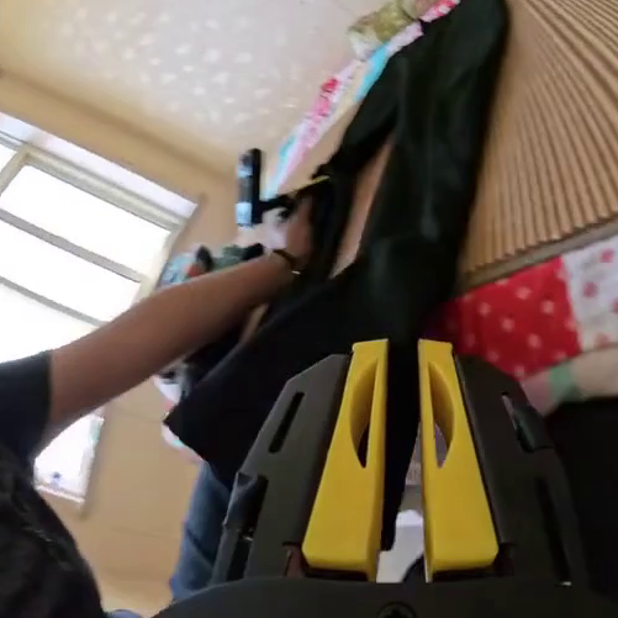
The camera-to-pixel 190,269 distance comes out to 87 cm.
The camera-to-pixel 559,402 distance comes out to 20 cm.
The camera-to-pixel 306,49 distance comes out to 159 cm.
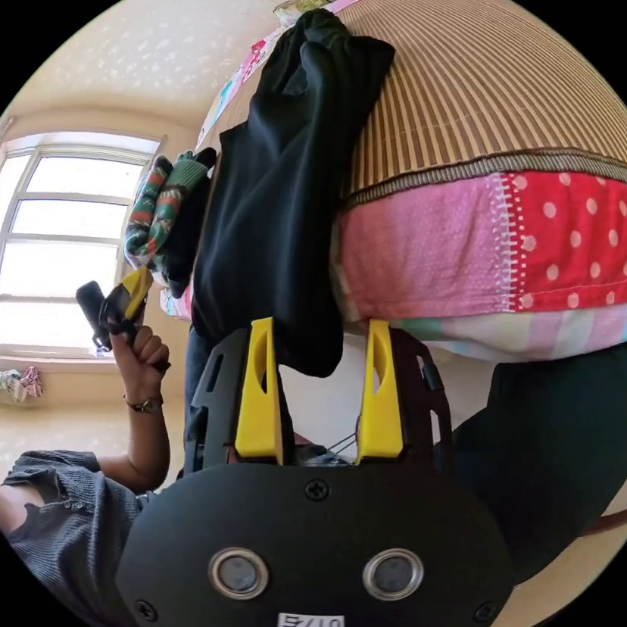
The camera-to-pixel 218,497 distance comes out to 4 cm.
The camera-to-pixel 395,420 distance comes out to 6 cm.
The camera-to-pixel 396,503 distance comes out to 4 cm.
